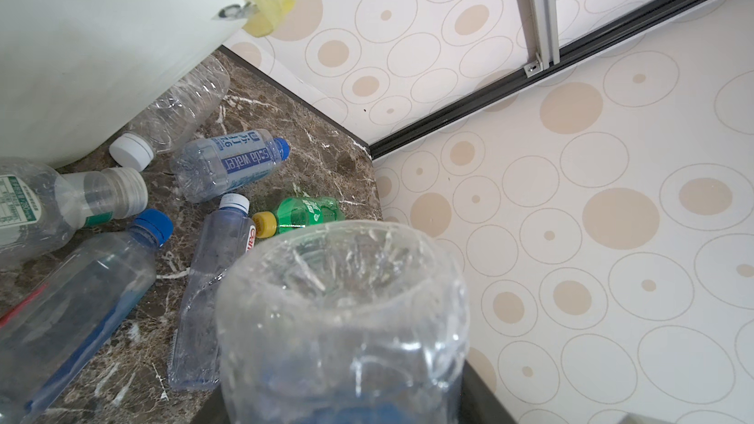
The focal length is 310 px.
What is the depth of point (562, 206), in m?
0.600
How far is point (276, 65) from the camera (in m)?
0.561
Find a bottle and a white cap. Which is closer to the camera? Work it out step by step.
Bottle: at (0, 381), depth ~ 16.4 cm
White cap: at (130, 150), depth ~ 28.2 cm
Comparison: 16.4 < 28.2
Closer: bottle
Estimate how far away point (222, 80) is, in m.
0.371
